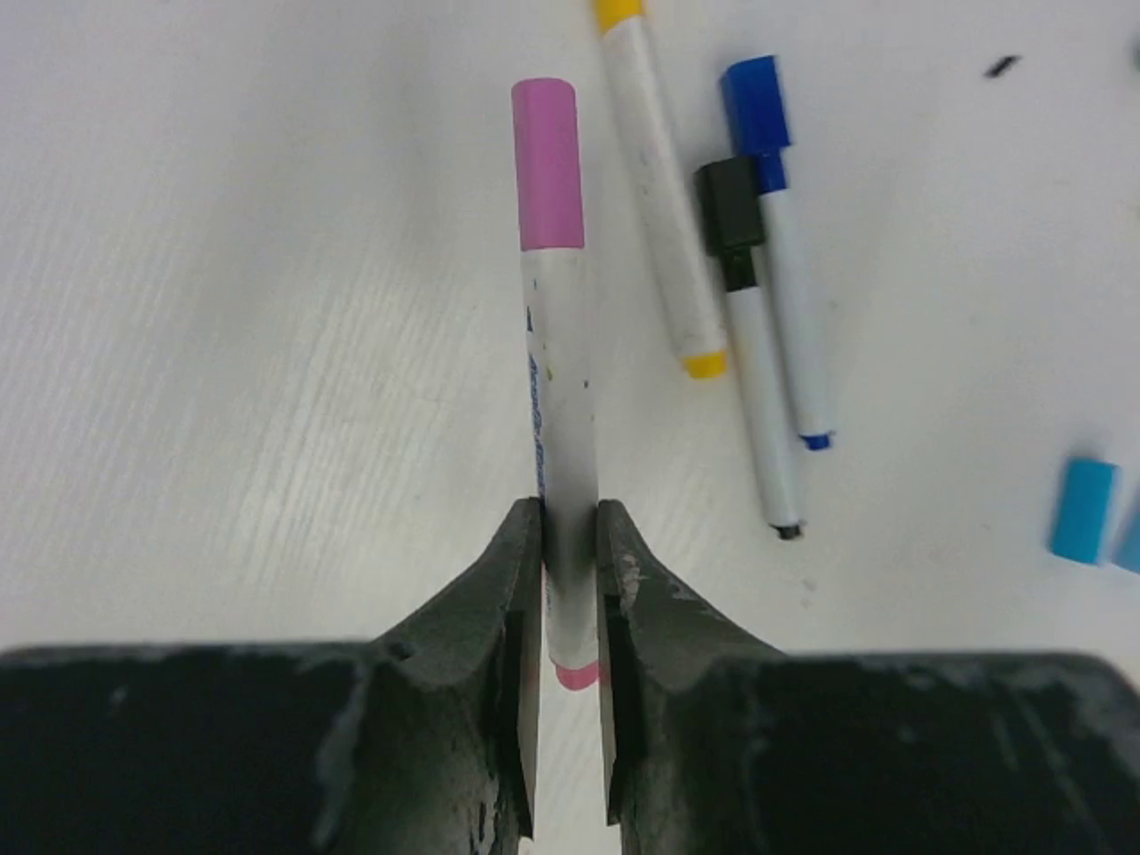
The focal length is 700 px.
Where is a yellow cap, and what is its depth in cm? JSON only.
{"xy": [706, 366], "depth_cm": 18.5}
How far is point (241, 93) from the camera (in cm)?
17.3
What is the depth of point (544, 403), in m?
0.135
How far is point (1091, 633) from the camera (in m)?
0.214
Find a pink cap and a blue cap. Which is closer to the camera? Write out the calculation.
Pink cap: at (547, 170), depth ~ 12.5 cm
Blue cap: at (1087, 490), depth ~ 20.1 cm
Compare the depths: 12.5 < 20.1
Answer: pink cap
